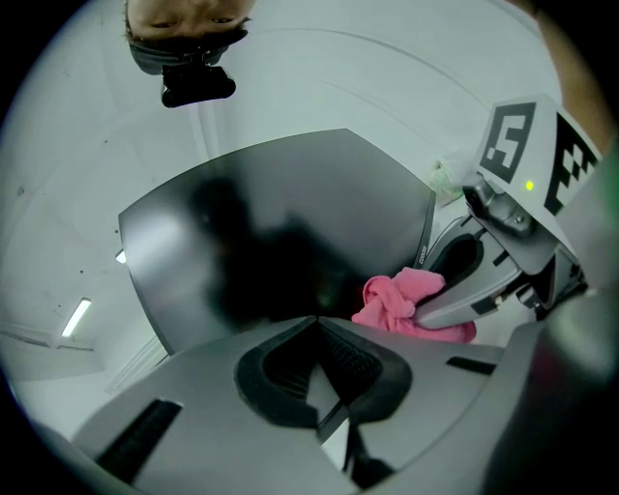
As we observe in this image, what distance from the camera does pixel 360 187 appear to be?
0.821 ft

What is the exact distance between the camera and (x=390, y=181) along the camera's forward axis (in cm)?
29.5

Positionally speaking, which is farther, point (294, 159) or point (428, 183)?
point (428, 183)

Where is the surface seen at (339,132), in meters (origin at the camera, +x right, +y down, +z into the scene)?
(0.081, -0.332, 0.351)

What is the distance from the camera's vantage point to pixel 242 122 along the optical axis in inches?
48.48

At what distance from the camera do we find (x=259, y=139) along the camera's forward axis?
4.137 feet

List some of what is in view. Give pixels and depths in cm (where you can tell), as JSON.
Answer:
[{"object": "cloth", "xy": [400, 299], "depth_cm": 11.9}, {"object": "monitor", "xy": [280, 232]}]

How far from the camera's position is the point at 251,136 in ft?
4.26

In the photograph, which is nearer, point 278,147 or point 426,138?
point 278,147

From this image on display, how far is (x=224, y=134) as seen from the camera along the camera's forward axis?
1588 millimetres

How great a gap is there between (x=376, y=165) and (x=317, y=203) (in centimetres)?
22.8

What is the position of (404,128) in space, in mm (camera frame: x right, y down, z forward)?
(449, -581, 512)

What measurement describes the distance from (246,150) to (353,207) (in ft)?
0.69

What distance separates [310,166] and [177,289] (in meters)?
0.26

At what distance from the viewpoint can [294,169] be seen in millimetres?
223

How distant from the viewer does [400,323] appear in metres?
0.11

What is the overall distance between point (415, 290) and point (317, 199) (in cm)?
16.8
